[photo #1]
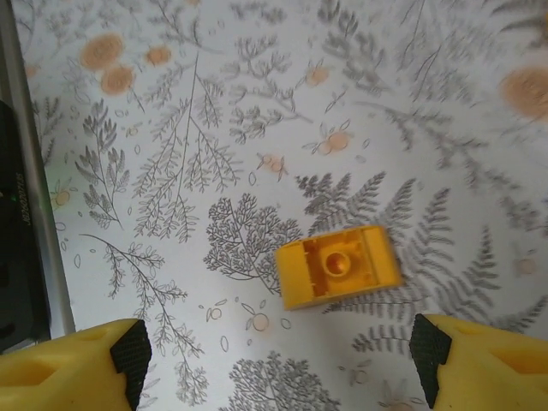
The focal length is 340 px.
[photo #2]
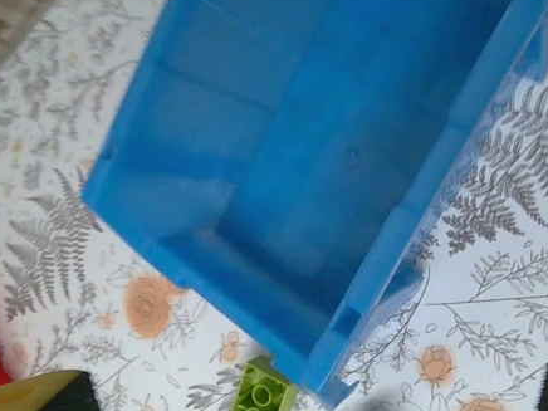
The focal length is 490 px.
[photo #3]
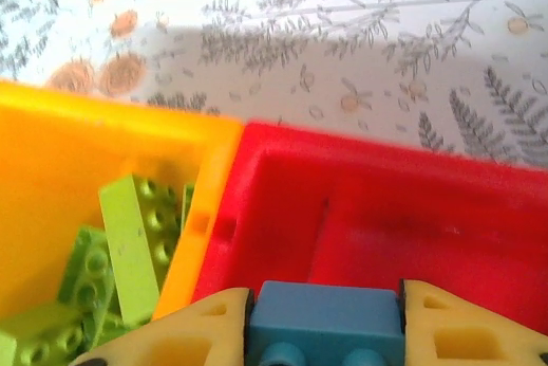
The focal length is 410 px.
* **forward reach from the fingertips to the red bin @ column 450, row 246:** 0.070 m
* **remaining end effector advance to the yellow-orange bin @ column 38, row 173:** 0.090 m
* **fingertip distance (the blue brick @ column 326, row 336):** 0.020 m
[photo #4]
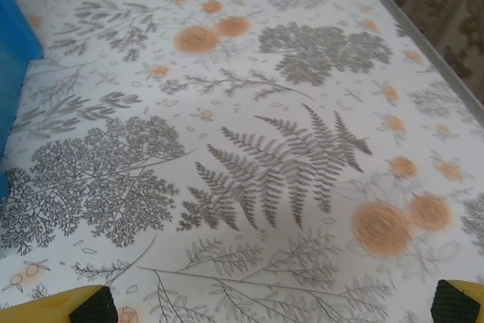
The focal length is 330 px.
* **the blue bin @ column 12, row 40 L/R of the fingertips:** Left
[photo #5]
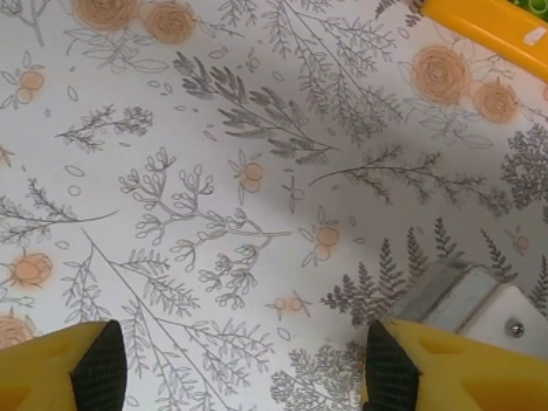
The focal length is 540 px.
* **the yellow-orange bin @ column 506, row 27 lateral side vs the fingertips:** Right
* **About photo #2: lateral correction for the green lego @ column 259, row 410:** Left 0.033 m
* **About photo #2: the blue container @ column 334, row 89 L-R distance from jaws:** Right 0.014 m
